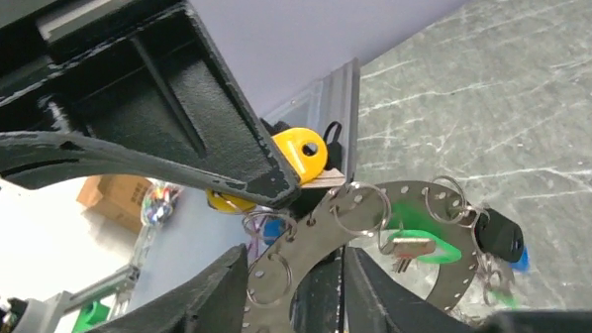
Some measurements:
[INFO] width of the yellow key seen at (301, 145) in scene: 0.016 meters
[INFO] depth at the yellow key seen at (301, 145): 0.167 meters
